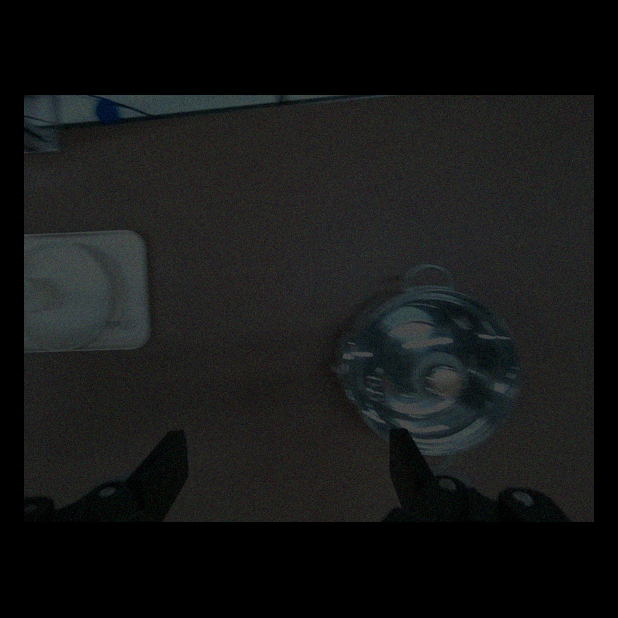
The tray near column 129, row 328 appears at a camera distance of 25.1 inches.
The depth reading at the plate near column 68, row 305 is 25.1 inches.
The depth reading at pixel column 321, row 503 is 25.2 inches.
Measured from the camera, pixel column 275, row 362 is 25.0 inches away.
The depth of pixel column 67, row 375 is 25.6 inches.
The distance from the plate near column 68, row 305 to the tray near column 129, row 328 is 4.8 inches.
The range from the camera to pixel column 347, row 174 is 24.1 inches.
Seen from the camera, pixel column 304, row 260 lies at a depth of 24.5 inches.
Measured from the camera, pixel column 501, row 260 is 23.9 inches away.
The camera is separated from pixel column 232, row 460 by 25.4 inches.
